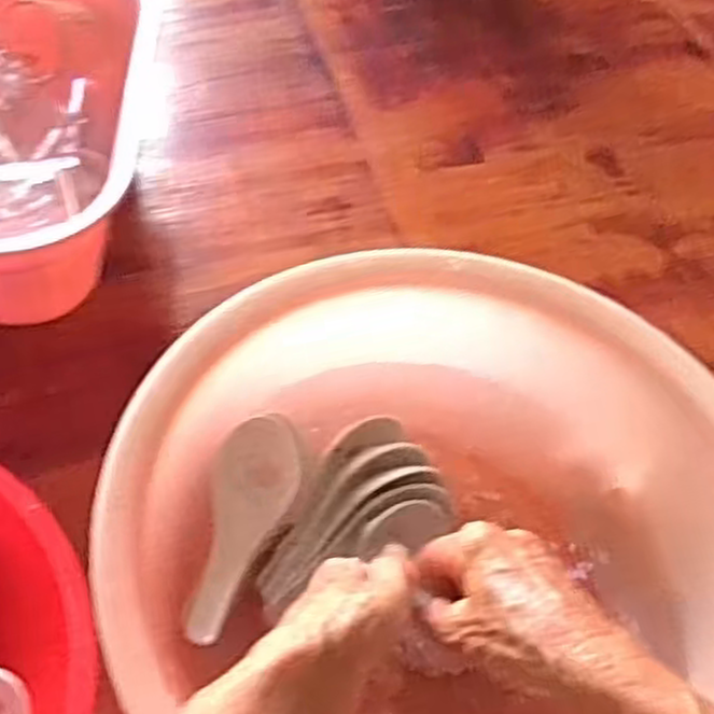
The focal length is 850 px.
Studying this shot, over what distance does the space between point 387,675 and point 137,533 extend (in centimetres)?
13.2

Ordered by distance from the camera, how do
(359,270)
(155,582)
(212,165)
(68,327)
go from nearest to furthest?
1. (155,582)
2. (359,270)
3. (68,327)
4. (212,165)

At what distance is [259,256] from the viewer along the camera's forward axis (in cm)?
61.6

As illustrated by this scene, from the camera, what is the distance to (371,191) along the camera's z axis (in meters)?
0.666

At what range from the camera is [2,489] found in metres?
0.401

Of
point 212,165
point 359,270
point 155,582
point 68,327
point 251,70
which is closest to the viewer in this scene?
point 155,582

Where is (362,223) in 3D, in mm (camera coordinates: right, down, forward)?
(1, -99, 645)

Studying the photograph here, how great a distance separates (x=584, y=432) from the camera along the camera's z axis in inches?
20.42

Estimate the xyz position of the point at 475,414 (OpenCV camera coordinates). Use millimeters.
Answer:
(71, 36, 540)

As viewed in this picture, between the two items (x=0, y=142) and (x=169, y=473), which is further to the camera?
(x=0, y=142)

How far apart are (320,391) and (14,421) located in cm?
19.2

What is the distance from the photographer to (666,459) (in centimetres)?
48.1

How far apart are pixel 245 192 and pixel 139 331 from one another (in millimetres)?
147

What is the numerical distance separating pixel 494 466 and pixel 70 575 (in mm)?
267

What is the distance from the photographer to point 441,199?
67.3 centimetres

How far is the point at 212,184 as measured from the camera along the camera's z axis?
25.11 inches

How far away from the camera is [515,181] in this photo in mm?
690

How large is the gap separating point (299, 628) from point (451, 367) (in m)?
0.241

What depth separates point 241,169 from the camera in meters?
0.651

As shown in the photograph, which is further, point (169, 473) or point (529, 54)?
point (529, 54)

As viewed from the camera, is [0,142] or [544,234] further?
[544,234]

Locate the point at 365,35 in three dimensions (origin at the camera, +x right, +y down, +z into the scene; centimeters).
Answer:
(0.4, -28.6, 77.7)

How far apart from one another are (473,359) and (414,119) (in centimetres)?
27.0
